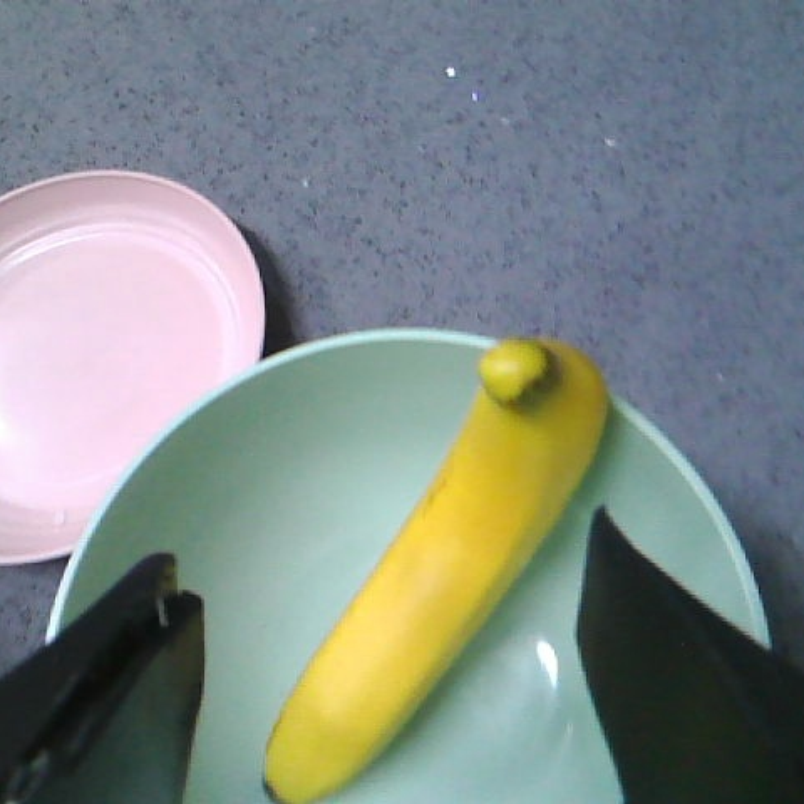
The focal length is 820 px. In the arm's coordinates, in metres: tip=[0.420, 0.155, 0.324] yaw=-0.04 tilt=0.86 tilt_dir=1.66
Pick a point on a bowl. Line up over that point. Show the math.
Bowl: at (92, 300)
Going straight down, the gripper lands at: (473, 740)
Gap right in the image ≈ -0.170 m
Gap up in the image ≈ 0.200 m
Image right, in the arm's axes = (cos(yaw), sin(yaw)) = (cos(-0.04), sin(-0.04)) = (0.999, -0.040)
Image up, in the arm's axes = (-sin(yaw), cos(yaw)) = (0.040, 0.999)
Move = gap right · image right + gap up · image up = -0.170 · (0.999, -0.040) + 0.200 · (0.040, 0.999) = (-0.162, 0.207) m
New position = tip + move = (0.420, 0.155) + (-0.162, 0.207) = (0.258, 0.362) m
Length of the move = √((-0.162)² + 0.207²) = 0.263 m
Lined up already (within 0.02 m)? 0.263 ≥ 0.02, so no
